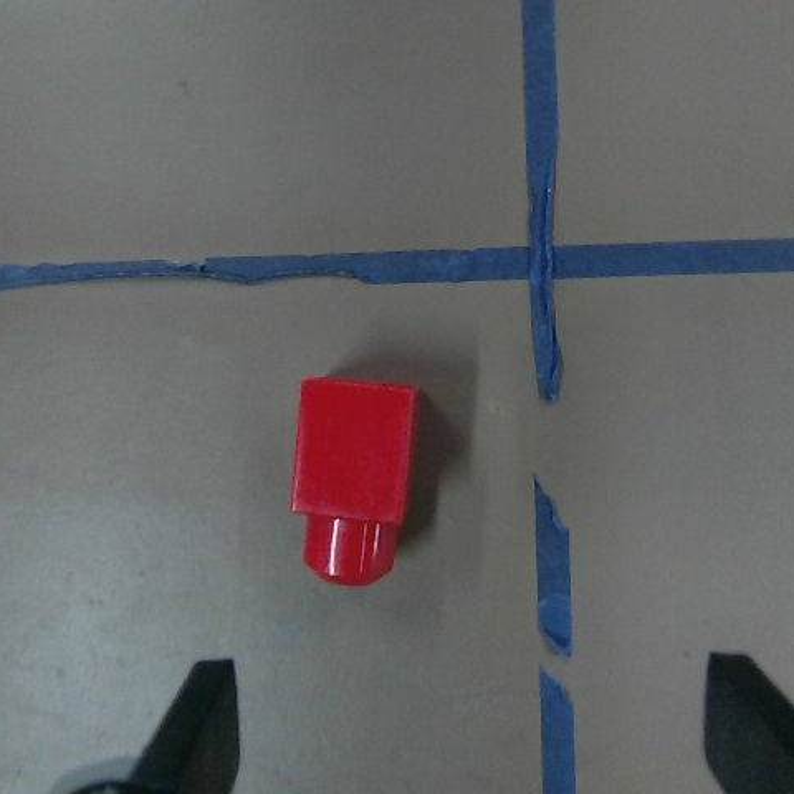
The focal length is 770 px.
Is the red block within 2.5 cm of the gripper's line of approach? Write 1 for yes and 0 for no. 0
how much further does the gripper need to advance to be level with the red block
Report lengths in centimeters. That'd be 5.2 cm.
